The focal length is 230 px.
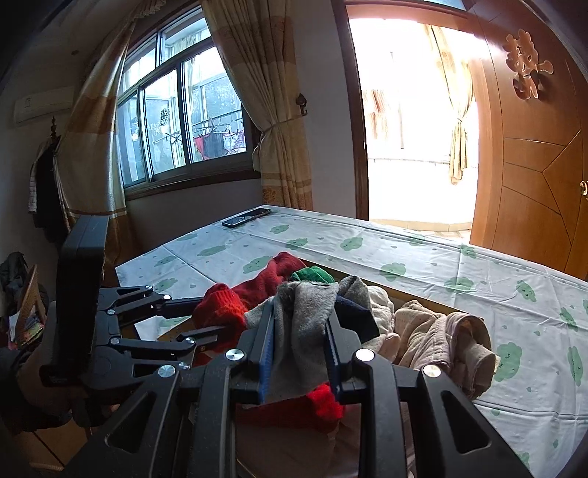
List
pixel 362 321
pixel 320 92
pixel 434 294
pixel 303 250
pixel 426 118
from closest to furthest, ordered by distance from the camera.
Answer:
pixel 362 321 < pixel 434 294 < pixel 303 250 < pixel 320 92 < pixel 426 118

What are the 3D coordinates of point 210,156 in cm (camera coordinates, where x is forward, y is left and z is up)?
(129.0, 56.6, 63.3)

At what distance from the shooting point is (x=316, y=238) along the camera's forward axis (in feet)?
1.68

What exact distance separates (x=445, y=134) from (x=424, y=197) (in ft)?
2.31

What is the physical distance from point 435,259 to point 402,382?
0.39m

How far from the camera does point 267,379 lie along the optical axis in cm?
7.5

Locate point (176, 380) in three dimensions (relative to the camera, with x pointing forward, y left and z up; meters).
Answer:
(0.061, 0.042, -0.043)

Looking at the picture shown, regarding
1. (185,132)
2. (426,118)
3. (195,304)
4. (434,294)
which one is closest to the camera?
(195,304)

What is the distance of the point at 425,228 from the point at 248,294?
2.29 metres

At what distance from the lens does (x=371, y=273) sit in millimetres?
366

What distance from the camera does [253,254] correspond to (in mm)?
464

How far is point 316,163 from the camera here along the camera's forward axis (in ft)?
3.50

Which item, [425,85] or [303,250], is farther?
[425,85]

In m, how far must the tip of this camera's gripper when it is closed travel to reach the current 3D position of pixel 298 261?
0.20

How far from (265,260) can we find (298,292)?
33.1 cm

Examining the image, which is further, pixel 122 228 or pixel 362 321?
pixel 122 228

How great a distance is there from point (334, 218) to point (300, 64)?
85.6 cm

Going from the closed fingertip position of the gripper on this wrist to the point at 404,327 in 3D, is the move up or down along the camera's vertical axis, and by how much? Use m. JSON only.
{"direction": "down", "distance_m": 0.035}

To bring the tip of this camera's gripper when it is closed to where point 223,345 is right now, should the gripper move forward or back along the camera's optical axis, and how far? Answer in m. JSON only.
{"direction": "forward", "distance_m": 0.052}

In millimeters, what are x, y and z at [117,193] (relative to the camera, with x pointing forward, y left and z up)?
(1317, 1422, 478)

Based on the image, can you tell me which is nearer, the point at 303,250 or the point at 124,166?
the point at 303,250

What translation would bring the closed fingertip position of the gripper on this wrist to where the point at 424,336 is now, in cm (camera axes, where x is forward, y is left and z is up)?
(2.5, -10.1, -3.0)

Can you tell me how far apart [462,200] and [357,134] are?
1630 millimetres

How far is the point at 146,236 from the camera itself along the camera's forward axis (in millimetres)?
1612

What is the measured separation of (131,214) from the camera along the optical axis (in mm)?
1571

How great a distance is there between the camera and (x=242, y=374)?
0.07 m

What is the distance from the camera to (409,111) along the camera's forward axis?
5.436 ft
